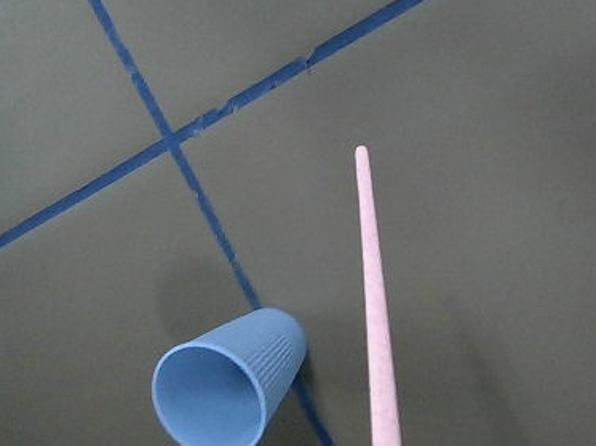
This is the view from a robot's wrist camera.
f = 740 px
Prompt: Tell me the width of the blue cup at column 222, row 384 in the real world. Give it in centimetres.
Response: ~7.8 cm

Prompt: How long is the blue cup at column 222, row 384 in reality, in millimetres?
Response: ~112 mm

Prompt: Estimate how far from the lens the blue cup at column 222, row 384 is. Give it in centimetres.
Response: ~54.9 cm

